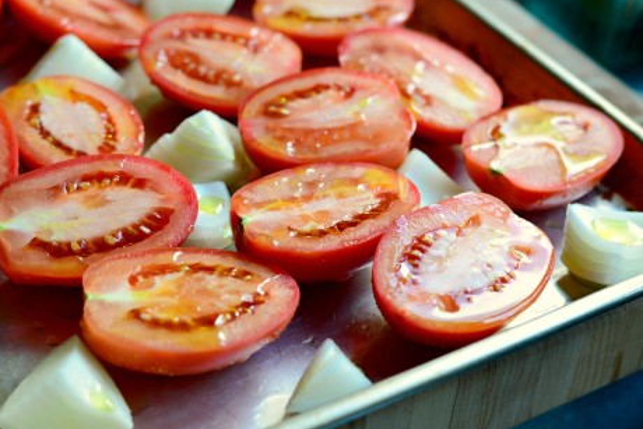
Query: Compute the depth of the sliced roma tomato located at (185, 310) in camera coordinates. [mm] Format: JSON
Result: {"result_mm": 468}
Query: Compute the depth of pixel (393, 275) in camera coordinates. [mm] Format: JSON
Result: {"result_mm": 479}
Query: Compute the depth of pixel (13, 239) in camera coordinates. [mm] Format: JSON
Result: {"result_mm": 500}
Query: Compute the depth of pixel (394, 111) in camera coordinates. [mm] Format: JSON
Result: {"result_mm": 556}
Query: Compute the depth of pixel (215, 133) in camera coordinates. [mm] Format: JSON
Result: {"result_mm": 553}
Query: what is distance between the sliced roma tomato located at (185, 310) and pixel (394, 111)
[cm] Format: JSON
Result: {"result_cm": 13.5}
